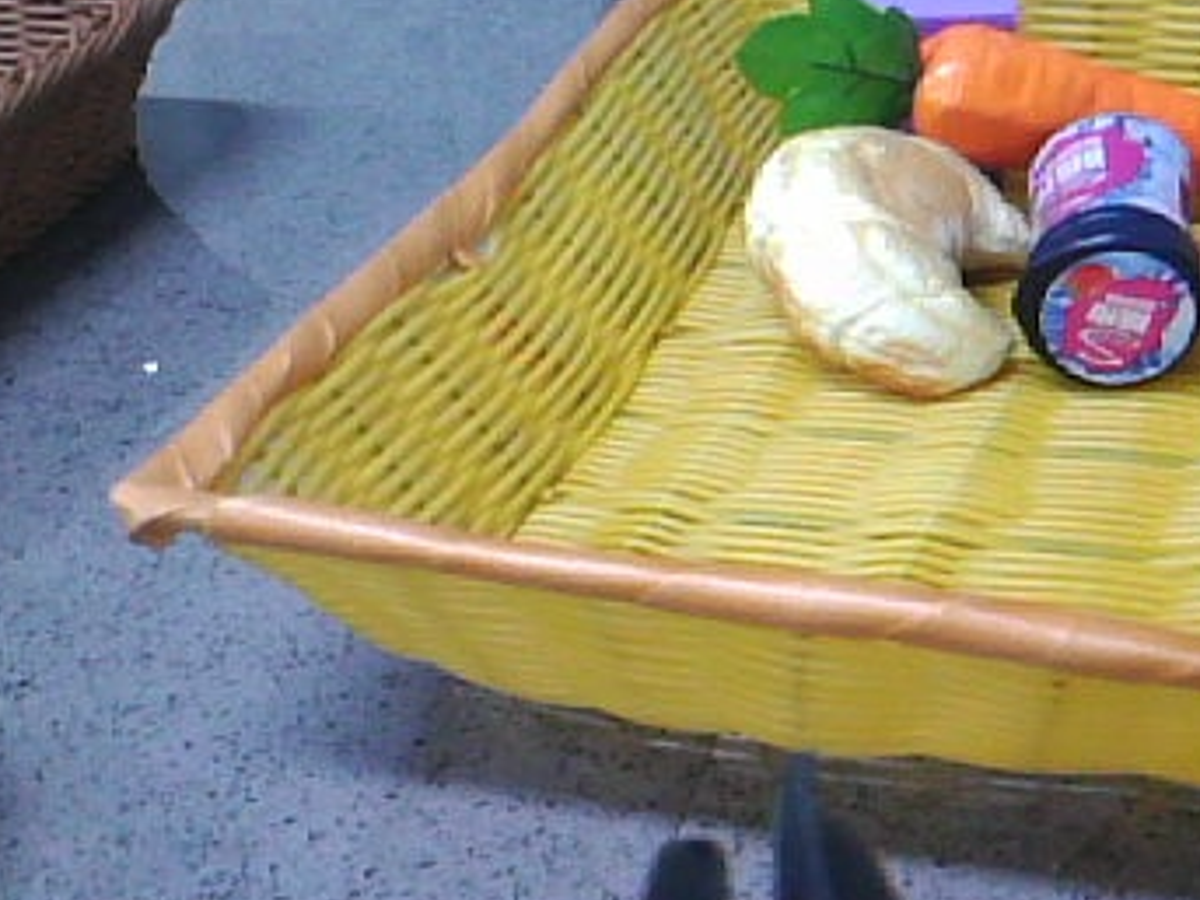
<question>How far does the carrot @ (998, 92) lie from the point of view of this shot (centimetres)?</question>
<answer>50.6 cm</answer>
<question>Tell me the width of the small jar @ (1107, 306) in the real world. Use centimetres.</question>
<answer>4.0 cm</answer>
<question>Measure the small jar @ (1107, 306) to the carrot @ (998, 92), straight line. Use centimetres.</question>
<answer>9.0 cm</answer>
